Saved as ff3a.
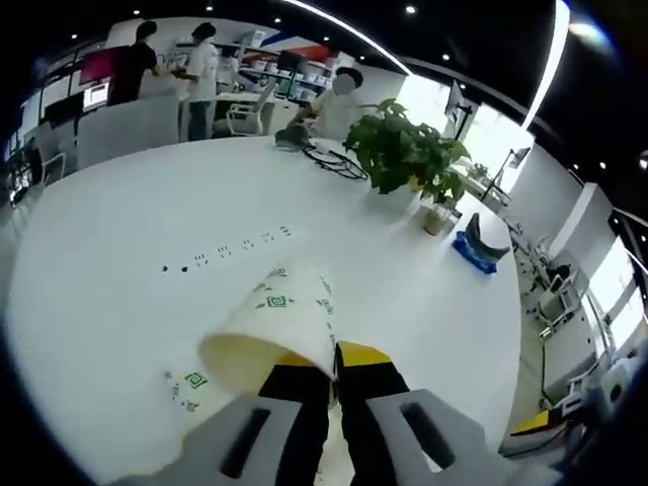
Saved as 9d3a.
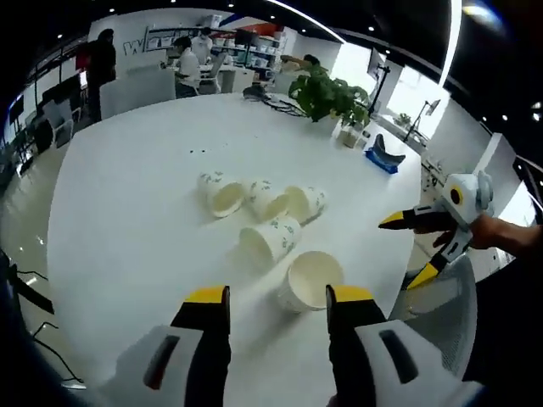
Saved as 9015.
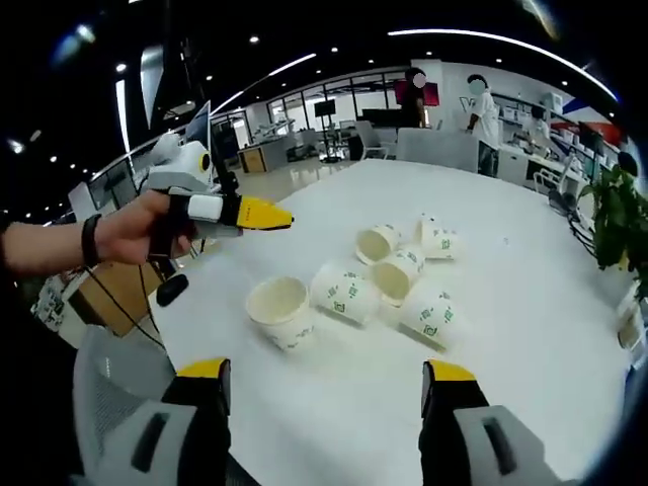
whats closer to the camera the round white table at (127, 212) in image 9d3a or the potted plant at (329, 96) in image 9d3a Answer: The round white table.
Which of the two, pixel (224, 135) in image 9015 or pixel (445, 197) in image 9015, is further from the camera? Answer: Pixel (224, 135) in image 9015.
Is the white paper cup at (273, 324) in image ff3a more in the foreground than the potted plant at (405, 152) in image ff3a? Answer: Yes.
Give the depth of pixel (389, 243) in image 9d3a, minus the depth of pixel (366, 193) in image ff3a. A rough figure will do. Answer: -280 mm.
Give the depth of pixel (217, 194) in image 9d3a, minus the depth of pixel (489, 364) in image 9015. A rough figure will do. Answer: 114 mm.
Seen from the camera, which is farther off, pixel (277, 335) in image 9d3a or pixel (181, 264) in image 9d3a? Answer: Pixel (181, 264) in image 9d3a.
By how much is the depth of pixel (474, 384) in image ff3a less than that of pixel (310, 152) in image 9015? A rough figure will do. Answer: 4485 mm.
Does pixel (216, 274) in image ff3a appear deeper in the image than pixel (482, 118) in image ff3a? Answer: No.
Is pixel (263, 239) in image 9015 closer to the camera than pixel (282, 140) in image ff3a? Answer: Yes.
